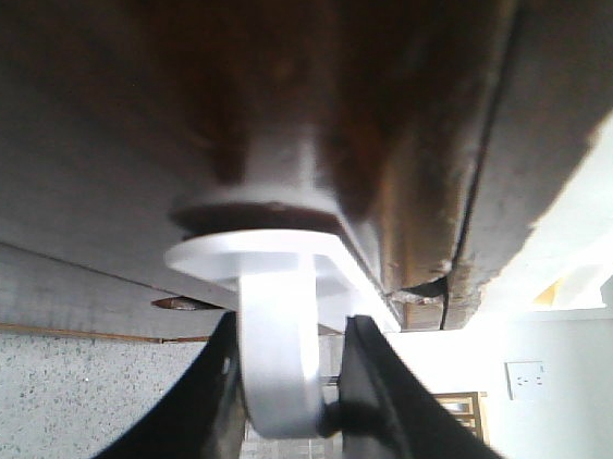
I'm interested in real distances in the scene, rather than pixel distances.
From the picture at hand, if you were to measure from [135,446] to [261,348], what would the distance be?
1.23 inches

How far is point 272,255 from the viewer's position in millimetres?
83

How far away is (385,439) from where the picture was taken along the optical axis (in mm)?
75

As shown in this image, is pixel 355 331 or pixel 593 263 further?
pixel 593 263

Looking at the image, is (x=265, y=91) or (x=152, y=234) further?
(x=152, y=234)

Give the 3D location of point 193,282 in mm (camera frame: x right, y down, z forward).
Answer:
(-28, 13, 134)

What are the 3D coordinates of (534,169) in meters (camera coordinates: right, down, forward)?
(0.028, -0.007, 0.066)

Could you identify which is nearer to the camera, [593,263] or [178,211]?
[178,211]

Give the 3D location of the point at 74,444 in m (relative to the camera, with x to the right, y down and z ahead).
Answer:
(-0.124, 0.115, 0.294)

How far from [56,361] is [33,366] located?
1.7cm

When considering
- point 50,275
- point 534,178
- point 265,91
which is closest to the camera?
point 265,91

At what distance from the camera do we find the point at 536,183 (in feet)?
0.23

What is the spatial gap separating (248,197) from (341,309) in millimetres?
84

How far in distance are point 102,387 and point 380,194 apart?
0.984ft

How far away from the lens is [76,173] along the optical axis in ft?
0.20

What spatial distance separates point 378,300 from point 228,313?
0.05m

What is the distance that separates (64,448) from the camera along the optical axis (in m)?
0.29

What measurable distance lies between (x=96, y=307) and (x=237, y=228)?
0.10 metres

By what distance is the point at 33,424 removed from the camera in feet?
0.87

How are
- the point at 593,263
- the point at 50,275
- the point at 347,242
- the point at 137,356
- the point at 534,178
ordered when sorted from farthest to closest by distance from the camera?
the point at 137,356, the point at 593,263, the point at 50,275, the point at 347,242, the point at 534,178

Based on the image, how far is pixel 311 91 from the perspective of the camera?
45 millimetres

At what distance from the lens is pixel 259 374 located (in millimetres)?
93

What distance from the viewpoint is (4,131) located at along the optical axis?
5.1 cm
